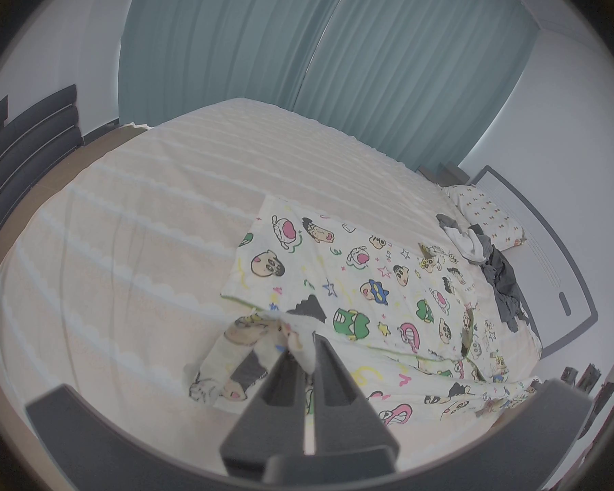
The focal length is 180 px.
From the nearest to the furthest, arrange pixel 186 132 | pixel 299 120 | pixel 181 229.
1. pixel 181 229
2. pixel 186 132
3. pixel 299 120

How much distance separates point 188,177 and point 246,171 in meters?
0.119

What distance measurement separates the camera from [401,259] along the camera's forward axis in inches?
13.38

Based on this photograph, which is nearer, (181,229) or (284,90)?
(181,229)

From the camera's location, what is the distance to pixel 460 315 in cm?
29.8

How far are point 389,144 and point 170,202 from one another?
1617mm

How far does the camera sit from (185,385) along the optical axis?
110 millimetres

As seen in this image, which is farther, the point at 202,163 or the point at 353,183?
the point at 353,183

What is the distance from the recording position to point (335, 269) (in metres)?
0.257

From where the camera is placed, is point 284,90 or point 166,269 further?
point 284,90

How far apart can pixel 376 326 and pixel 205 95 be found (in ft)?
5.696

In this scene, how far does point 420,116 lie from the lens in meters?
1.082

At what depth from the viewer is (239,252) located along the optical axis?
21.6 centimetres

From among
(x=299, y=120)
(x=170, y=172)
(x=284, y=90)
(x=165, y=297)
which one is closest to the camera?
(x=165, y=297)

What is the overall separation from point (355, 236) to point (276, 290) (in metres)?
0.191

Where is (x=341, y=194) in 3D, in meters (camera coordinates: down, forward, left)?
(-0.127, 0.425, -0.085)

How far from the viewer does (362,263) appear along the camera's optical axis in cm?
28.8

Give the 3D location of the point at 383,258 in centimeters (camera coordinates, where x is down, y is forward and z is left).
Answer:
(2.5, 31.7, -14.3)

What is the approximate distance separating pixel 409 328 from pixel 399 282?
0.090 m

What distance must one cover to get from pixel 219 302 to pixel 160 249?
104mm

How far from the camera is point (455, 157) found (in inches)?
53.62

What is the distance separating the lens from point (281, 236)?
0.250 m

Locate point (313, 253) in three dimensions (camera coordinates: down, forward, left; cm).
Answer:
(1.1, 25.1, -0.9)
